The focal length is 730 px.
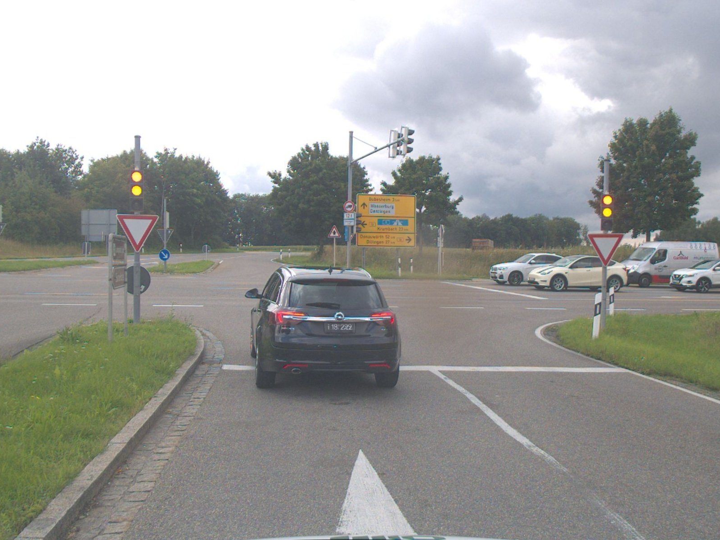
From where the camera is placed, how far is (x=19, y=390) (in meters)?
7.16

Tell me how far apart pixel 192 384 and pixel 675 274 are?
107ft

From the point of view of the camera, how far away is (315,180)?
224 feet

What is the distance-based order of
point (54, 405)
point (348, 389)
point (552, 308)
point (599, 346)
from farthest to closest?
point (552, 308), point (599, 346), point (348, 389), point (54, 405)

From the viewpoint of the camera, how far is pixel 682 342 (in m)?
15.3

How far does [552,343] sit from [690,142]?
137 feet

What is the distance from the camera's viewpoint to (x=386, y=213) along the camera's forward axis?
40.5 metres

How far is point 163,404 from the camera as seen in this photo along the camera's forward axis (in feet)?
23.8

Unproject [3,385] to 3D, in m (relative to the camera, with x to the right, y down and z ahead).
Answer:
(-3.62, 1.12, 7.35)

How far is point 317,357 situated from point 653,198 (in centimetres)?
4711

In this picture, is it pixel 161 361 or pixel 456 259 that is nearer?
pixel 161 361

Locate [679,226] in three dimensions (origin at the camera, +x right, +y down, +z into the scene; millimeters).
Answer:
(22732, -2979, 52049)

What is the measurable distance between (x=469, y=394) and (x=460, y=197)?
2008 inches

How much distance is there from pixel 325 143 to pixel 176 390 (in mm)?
64410

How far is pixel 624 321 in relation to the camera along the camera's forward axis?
19.2 meters

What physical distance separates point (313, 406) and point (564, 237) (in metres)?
10.9

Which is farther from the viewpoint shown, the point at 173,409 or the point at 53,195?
the point at 53,195

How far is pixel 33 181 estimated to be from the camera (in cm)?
7379

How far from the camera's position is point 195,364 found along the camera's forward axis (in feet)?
33.2

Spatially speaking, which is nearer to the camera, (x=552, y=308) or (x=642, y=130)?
(x=552, y=308)

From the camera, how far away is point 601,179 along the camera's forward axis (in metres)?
53.3

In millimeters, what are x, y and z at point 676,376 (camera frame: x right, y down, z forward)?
(4643, 1498, 10758)

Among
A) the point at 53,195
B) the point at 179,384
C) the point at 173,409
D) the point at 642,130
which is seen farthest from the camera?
the point at 53,195
